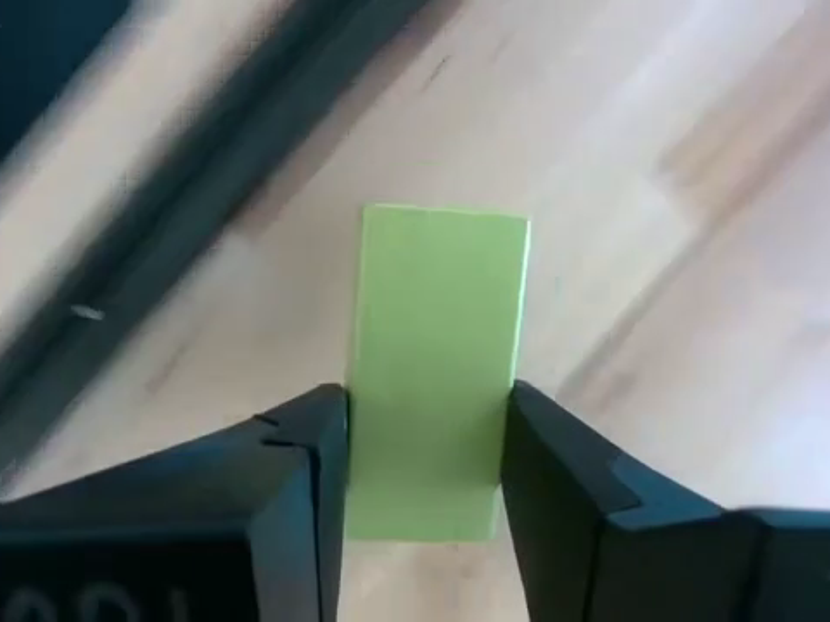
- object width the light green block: 1.1 in
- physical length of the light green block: 2.4 in
